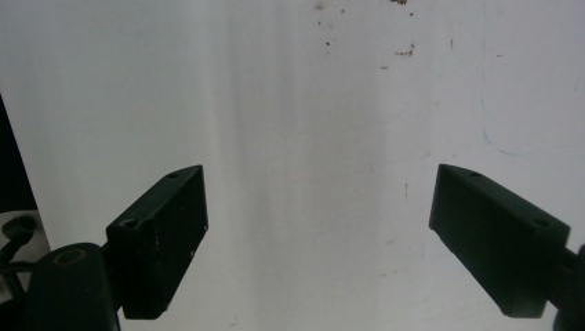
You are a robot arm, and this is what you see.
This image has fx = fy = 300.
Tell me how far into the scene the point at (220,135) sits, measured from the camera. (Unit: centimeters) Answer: Approx. 18.8 cm
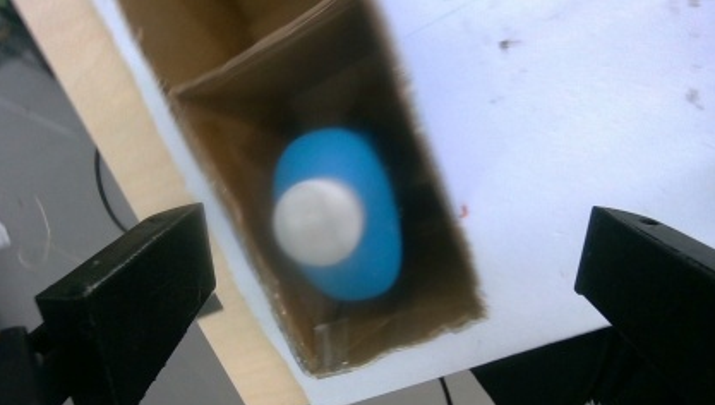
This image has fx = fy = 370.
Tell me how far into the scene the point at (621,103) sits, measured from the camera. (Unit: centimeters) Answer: Approx. 28.5 cm
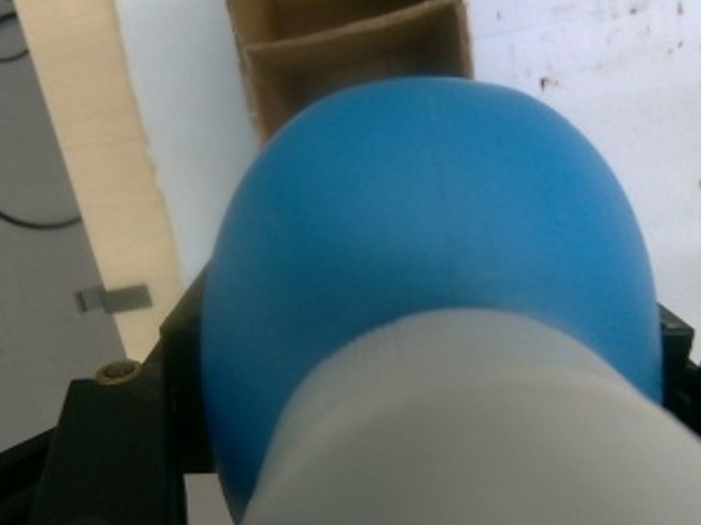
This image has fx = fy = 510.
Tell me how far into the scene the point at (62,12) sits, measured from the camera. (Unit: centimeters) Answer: Approx. 39.5 cm
